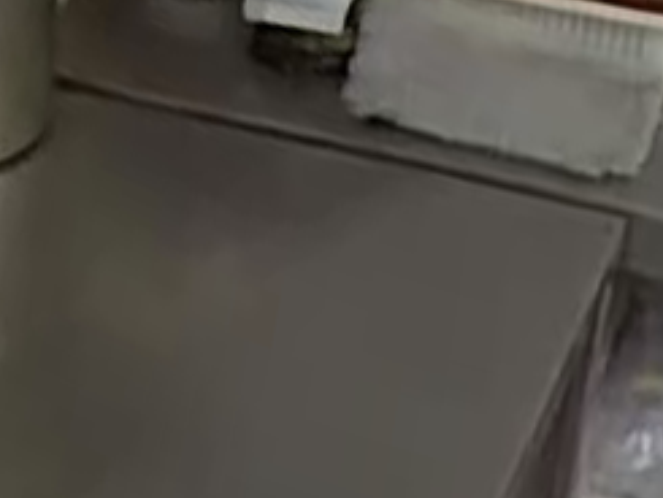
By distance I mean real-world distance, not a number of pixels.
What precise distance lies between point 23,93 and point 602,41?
1.135 ft

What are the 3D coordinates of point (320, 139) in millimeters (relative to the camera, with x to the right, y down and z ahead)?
(-6, -61, 1109)

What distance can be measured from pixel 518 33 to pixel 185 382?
1.159ft

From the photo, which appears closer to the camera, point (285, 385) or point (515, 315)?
point (515, 315)

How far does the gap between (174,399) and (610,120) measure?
388 mm

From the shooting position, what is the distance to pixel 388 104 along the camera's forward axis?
117.7cm

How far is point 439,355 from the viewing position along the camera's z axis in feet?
4.20

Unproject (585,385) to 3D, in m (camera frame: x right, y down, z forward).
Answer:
(0.147, 0.079, 1.152)

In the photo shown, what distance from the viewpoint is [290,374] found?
1.33 metres

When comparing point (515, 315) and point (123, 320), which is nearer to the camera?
point (515, 315)

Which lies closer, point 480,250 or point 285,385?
point 480,250

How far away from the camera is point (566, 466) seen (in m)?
1.21

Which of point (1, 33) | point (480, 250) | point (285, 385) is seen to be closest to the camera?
point (1, 33)

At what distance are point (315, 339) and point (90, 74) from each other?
263mm

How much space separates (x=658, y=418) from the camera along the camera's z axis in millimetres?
1270

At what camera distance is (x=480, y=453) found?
1.38 meters

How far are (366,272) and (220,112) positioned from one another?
0.16m

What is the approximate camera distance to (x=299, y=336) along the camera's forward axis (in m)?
1.29

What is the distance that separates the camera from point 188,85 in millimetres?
1114

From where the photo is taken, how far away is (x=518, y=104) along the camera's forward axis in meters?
1.15

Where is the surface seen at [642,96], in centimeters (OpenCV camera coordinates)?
(18.1, -8.9, 116.5)

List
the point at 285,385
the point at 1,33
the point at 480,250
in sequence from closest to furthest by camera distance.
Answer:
the point at 1,33
the point at 480,250
the point at 285,385

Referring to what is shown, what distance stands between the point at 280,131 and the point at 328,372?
0.854ft
